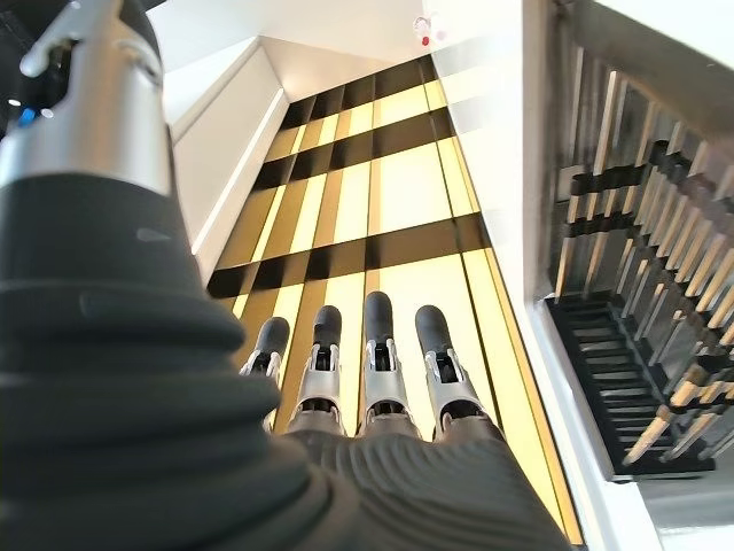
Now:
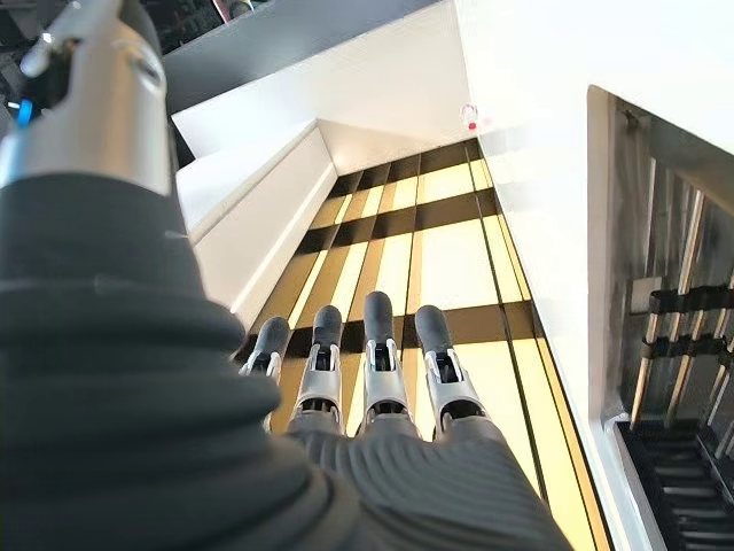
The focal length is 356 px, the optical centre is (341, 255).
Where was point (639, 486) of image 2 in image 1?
[561, 345]
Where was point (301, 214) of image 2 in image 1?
[253, 146]
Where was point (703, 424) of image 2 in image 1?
[614, 293]
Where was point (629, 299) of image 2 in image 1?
[556, 187]
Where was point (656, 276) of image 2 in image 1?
[580, 163]
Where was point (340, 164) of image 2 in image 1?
[290, 90]
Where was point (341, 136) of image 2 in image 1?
[288, 56]
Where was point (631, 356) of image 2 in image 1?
[557, 240]
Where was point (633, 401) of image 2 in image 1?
[557, 277]
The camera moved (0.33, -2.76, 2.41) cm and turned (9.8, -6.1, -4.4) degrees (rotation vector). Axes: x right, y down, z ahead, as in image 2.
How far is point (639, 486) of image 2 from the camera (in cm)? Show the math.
Same point in image 1: (561, 345)
Lens distortion: too large to triangulate
Depth ≈ 37.9 cm
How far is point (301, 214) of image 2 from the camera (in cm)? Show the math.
Same point in image 1: (253, 146)
Lens distortion: small
Corrected for the turn = (253, 146) rotated by (-9.8, 6.1, 4.4) degrees = (301, 207)
Shift in y = 207 − 214 = -7 px, too small to triangulate
Depth ≈ 160.7 cm
